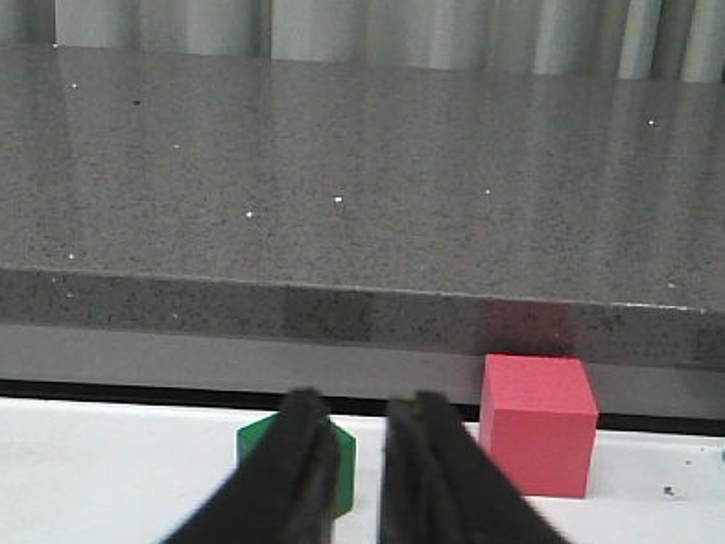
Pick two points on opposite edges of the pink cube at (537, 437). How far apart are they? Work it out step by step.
Physical span ≈ 8.1 cm
Edges: (534, 495), (542, 359)
Apparent span = √((542 - 534)² + (495 - 359)²) = 136 px
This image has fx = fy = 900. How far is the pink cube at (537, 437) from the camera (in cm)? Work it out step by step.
Depth = focal length × physical span / apparent span = 900 × 8.1 / 136 = 53.6 cm
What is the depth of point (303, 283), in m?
0.571
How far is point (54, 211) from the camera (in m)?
0.655
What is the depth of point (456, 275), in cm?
59.2
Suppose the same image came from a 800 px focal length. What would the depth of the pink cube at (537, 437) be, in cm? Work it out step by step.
Depth = focal length × physical span / apparent span = 800 × 8.1 / 136 = 47.6 cm
